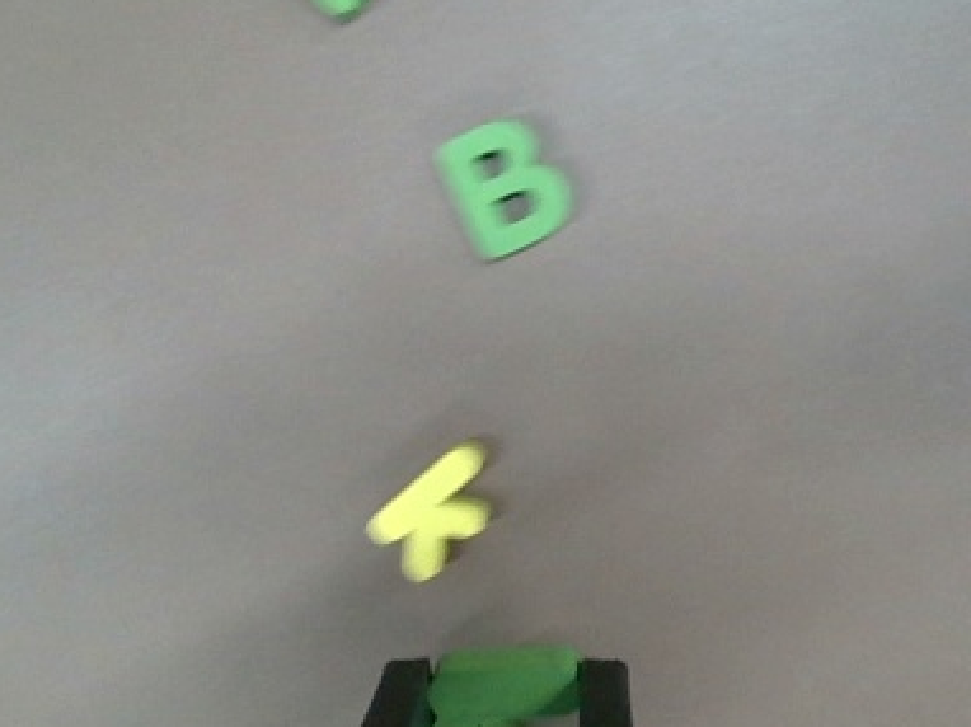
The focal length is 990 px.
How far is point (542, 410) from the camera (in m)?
0.257
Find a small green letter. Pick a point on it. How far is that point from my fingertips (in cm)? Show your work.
Where the fingertips would meet: at (504, 710), depth ≈ 16.4 cm
Small green letter: at (499, 232), depth ≈ 24.2 cm
Forward = object depth - fingertip depth = 24.2 - 16.4 = 7.8 cm
Right of the fingertips ≈ -0.6 cm
Down from the fingertips ≈ -8.9 cm
Straight-line distance = √(forward² + right² + down²) = √(7.8² + (-0.6)² + (-8.9)²) = 11.8 cm
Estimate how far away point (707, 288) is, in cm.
24.9
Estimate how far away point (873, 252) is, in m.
0.245
